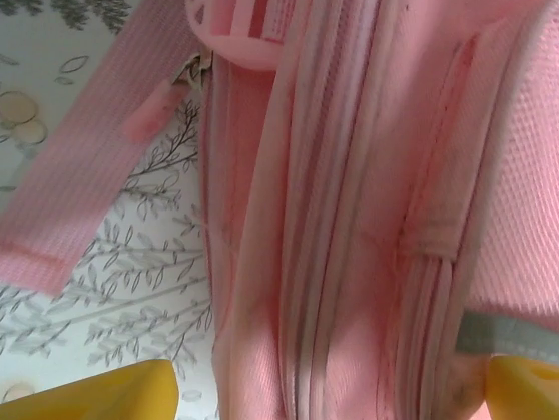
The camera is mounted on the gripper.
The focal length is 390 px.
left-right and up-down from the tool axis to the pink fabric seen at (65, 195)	left by 0.088 m / up by 0.027 m
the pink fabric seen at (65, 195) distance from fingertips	0.105 m
